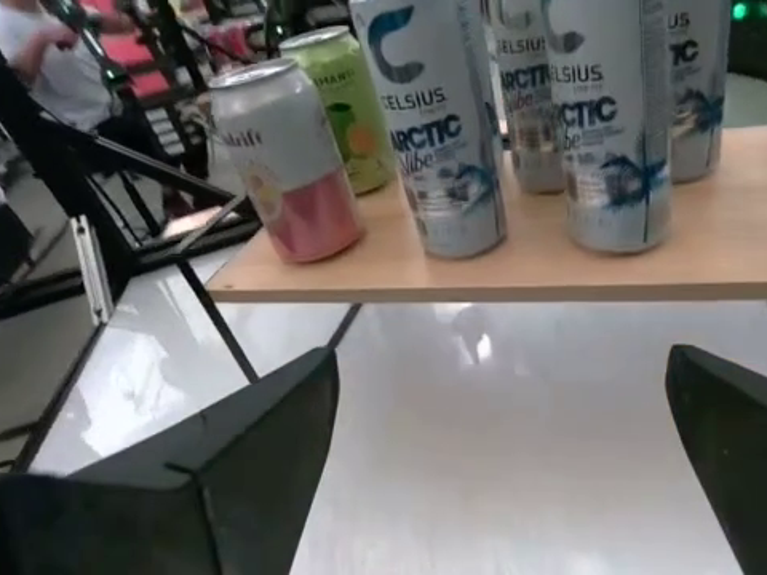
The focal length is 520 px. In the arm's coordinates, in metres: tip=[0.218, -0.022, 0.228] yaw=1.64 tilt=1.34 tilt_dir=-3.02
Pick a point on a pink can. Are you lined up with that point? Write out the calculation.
Pink can: pixel (291, 176)
Where the gripper would land, going straight down: below the image
Gap right in the image ~ -0.120 m
Gap up in the image ~ 0.217 m
Image right, in the arm's axes = (cos(yaw), sin(yaw)) = (cos(1.64), sin(1.64)) = (-0.069, 0.998)
Image up, in the arm's axes = (-sin(yaw), cos(yaw)) = (-0.998, -0.069)
Move = gap right * image right + gap up * image up = -0.120 * (-0.069, 0.998) + 0.217 * (-0.998, -0.069) = (-0.208, -0.135) m
Goal = tip + move = (0.218, -0.022) + (-0.208, -0.135) = (0.010, -0.157) m
Length of the move = sqrt((-0.208)**2 + (-0.135)**2) = 0.248 m
Lined up (within 0.02 m)? 0.248 >= 0.02, so no
